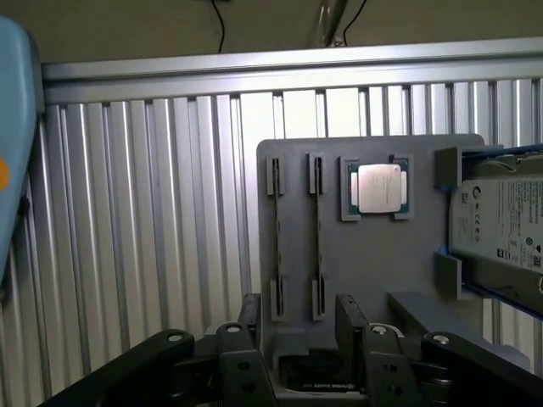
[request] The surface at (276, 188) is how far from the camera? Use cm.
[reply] 27.9 cm.
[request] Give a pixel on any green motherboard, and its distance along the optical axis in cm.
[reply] Not in view.
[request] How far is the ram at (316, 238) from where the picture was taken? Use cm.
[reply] 30.7 cm.
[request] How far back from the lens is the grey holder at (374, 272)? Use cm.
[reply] 30.8 cm.
